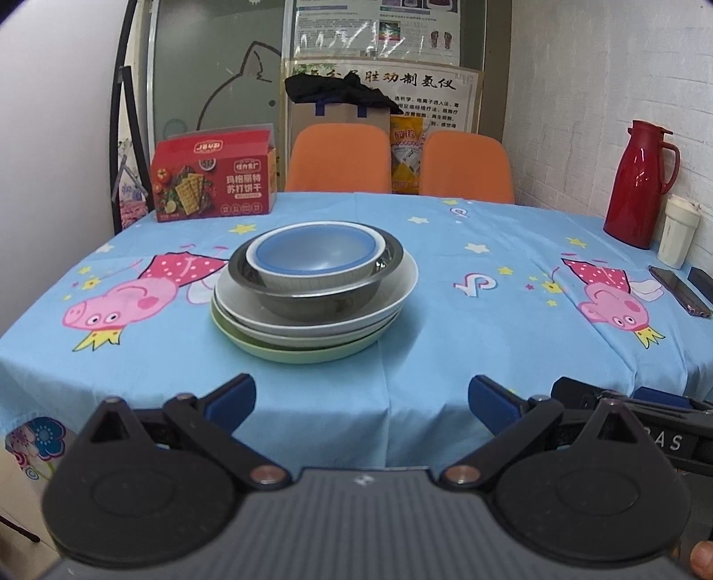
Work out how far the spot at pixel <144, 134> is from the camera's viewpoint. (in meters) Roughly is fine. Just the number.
1.37

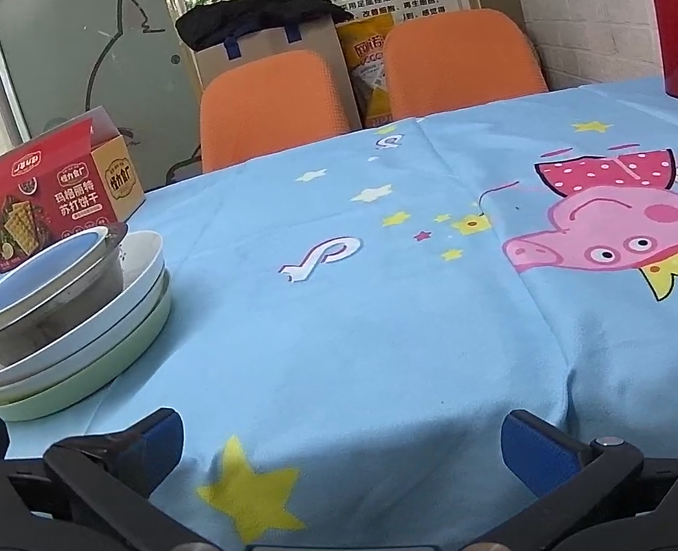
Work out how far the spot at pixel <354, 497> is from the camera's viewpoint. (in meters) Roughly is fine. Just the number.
0.16

